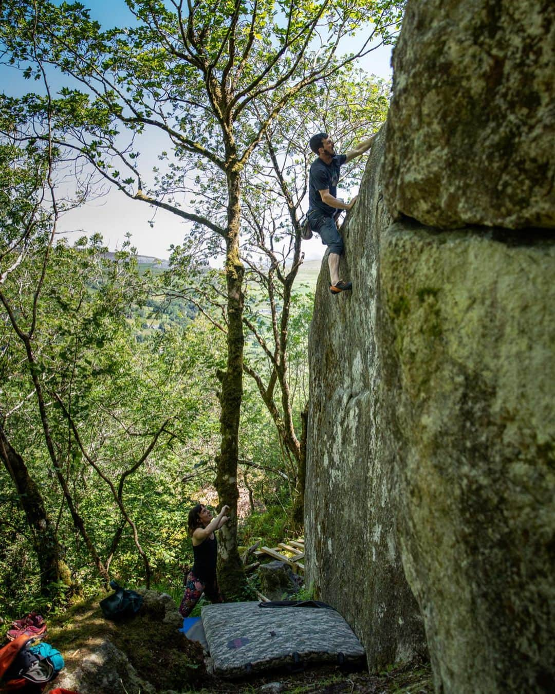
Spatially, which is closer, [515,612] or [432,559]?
[515,612]

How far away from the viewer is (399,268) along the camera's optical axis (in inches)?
101

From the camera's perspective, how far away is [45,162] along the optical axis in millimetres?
10484

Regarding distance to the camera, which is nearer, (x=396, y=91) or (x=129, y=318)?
(x=396, y=91)

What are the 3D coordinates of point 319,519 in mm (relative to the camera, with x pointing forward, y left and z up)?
(7406, -630, -2563)

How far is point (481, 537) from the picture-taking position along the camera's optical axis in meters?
2.06

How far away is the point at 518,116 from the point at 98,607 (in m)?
5.90

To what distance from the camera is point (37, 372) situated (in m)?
8.75

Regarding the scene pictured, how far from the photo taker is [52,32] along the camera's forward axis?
33.8 feet

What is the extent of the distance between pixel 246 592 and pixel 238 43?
12.9 meters

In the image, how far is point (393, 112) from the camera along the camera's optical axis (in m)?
2.61

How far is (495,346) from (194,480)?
17.4 meters

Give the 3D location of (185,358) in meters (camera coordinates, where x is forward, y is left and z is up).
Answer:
(18.98, 3.50, -0.42)

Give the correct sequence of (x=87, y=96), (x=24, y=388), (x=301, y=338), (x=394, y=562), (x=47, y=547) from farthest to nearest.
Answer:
(x=301, y=338) → (x=24, y=388) → (x=87, y=96) → (x=47, y=547) → (x=394, y=562)

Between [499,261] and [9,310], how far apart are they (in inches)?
333

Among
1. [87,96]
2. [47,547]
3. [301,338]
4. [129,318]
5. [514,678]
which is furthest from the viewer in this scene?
[301,338]

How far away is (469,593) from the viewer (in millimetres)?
2121

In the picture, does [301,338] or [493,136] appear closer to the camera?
[493,136]

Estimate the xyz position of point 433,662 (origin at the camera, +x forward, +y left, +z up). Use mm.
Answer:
(2492, -780, -1580)

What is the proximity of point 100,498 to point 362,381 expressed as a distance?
10.8 meters

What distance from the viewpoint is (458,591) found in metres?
2.18

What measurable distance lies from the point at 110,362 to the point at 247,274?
7088 mm

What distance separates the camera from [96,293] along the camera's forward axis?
14.9 metres
